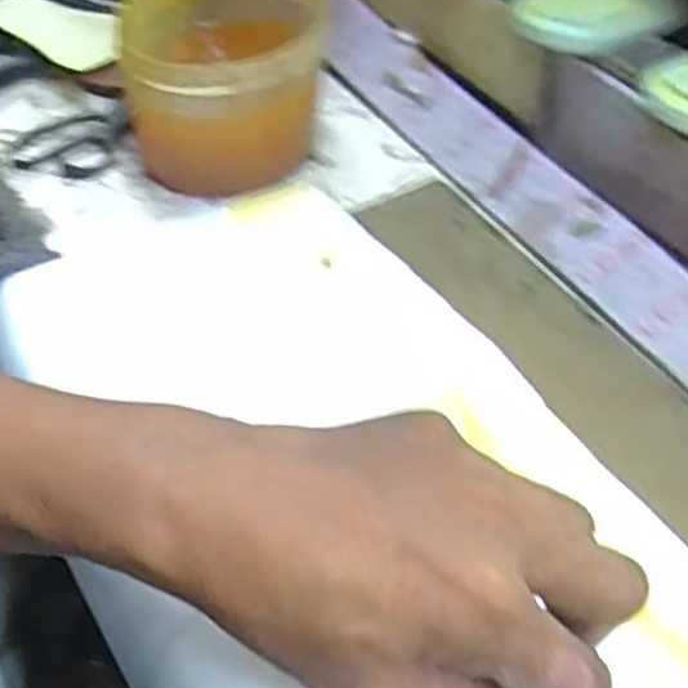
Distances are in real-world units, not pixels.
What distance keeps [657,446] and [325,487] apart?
19.1 centimetres

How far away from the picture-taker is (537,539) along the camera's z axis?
9.02 inches

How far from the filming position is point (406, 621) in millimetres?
206

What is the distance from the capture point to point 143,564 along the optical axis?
220mm

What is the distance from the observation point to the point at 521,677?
213 millimetres

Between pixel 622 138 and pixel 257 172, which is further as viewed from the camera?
pixel 257 172

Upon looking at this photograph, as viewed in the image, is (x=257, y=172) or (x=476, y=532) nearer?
(x=476, y=532)

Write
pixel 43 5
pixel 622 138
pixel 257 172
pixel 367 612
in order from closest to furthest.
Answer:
pixel 367 612 < pixel 622 138 < pixel 257 172 < pixel 43 5

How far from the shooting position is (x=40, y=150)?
0.516m

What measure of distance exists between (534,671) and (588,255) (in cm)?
27.8

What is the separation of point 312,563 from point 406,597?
2.6 centimetres

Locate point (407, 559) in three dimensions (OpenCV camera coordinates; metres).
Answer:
(0.016, 0.057, 0.211)

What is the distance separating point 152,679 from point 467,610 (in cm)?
15.0

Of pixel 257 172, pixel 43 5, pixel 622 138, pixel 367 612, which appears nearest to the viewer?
pixel 367 612

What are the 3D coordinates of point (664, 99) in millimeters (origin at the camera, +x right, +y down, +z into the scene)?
(140, -107, 397)

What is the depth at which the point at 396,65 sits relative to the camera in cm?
56.4

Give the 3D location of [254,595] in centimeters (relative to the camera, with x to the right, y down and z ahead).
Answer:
(-2.5, 6.9, 21.3)

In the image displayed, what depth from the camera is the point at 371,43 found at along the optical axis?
58.1 centimetres

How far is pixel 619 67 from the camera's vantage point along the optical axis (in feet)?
1.426

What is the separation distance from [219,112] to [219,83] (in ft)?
0.099

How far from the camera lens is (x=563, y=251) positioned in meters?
0.453

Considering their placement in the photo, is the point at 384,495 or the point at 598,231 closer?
the point at 384,495

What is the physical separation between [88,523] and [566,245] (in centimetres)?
31.5
